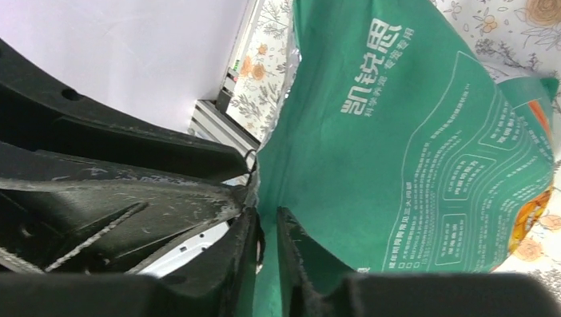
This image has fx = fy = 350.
the spot at pixel (47, 77) camera range: 5.6 inches
true distance the spot at pixel (399, 180) to the spot at pixel (274, 159): 3.5 inches
the spot at pixel (407, 160) z distance from camera: 7.6 inches
camera-to-spot at pixel (344, 298) distance: 1.4 inches
the spot at pixel (344, 10) depth: 5.4 inches
farther object (the spot at pixel (244, 51) | the spot at pixel (399, 180)): the spot at pixel (244, 51)
sensor-to-spot at pixel (274, 159) distance: 5.4 inches
